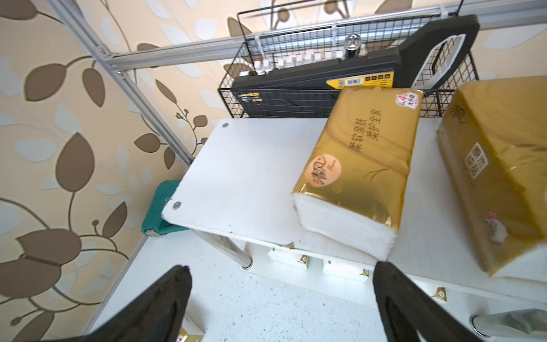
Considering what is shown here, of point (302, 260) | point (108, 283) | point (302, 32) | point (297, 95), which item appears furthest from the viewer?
point (108, 283)

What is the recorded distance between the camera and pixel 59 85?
49.9 centimetres

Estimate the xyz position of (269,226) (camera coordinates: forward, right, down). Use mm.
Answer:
(229, -9, 65)

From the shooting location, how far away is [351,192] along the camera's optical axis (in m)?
0.146

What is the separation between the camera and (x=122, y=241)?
2.214 feet

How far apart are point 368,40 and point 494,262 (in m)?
0.339

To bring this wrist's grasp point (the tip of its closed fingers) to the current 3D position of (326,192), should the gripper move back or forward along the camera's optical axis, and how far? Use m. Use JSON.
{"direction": "forward", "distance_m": 0.057}

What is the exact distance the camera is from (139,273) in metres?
0.607

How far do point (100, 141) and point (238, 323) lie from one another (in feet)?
2.109

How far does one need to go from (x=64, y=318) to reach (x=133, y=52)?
0.722m

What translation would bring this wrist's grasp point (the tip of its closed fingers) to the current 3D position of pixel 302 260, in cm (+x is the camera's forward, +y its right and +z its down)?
(33.1, 5.7, 14.2)

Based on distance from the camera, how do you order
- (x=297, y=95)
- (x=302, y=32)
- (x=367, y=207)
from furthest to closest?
1. (x=302, y=32)
2. (x=297, y=95)
3. (x=367, y=207)

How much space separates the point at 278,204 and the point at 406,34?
0.334 meters

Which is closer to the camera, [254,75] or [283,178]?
[283,178]

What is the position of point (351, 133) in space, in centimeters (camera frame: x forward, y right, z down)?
(18.5, 7.2, -3.0)

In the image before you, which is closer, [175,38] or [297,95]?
[297,95]

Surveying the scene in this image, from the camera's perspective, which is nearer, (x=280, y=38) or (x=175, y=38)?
(x=280, y=38)

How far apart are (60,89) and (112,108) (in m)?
0.120

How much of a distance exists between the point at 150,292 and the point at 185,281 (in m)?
0.023

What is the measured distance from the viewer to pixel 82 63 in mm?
535

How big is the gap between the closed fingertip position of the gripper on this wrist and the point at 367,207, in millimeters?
81

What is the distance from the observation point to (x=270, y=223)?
9.06 inches

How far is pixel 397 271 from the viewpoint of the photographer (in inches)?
3.21

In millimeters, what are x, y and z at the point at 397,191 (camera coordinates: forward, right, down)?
(141, 88, 17)

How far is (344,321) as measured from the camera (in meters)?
0.429

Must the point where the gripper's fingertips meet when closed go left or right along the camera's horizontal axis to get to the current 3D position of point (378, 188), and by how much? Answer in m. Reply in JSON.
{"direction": "right", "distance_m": 0.075}

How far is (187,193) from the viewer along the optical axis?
0.287 meters
